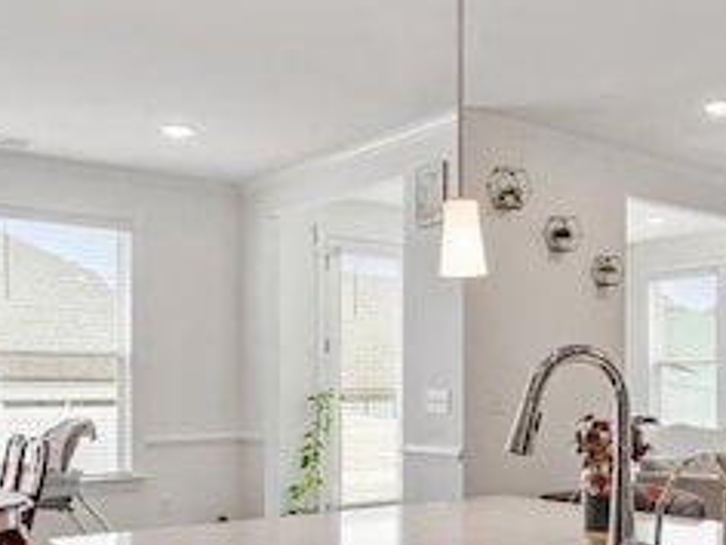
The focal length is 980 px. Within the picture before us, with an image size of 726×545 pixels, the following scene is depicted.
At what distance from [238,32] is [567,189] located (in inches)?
81.8

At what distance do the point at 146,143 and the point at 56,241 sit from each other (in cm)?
101

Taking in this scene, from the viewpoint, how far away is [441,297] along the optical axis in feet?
17.2

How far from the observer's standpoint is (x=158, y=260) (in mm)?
7015

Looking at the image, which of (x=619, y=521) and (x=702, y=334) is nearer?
(x=619, y=521)

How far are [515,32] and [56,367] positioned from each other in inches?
154

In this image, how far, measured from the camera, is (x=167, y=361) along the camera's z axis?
6.97 metres

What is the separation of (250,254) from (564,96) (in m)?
3.03

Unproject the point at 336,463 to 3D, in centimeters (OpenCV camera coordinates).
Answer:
(-16, 134, 701)

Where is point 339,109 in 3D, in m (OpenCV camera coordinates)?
(-0.07, -0.80, 5.25)

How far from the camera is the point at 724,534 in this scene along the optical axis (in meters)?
1.45

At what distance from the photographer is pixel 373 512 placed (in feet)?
8.79

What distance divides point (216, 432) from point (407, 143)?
2.65m

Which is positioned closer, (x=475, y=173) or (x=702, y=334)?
(x=475, y=173)

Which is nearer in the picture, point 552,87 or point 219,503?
point 552,87

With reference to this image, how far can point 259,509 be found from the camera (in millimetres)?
7014

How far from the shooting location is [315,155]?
248 inches

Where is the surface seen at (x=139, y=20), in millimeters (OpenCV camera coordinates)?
(-788, -931, 4172)

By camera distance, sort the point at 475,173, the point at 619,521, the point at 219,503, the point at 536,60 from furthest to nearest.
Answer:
the point at 219,503 > the point at 475,173 > the point at 536,60 > the point at 619,521

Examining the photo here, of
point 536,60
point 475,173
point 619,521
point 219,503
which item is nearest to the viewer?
point 619,521

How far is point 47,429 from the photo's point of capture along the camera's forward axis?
6507 mm

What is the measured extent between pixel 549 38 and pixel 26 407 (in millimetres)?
4098

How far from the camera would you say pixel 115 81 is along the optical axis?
4990mm
